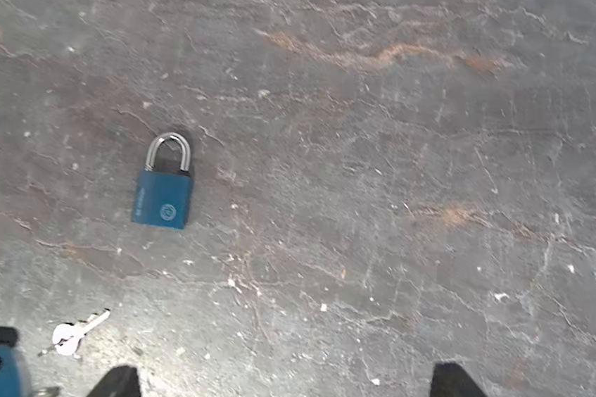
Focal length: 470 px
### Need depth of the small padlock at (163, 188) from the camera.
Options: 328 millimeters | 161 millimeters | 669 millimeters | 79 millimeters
328 millimeters

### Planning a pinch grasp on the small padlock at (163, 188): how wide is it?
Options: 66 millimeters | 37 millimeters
37 millimeters

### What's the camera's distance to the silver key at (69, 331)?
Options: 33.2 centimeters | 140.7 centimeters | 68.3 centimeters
33.2 centimeters

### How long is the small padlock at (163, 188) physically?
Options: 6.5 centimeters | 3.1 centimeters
6.5 centimeters

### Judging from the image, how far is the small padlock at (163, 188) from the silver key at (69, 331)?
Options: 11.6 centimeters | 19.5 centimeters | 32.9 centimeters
11.6 centimeters

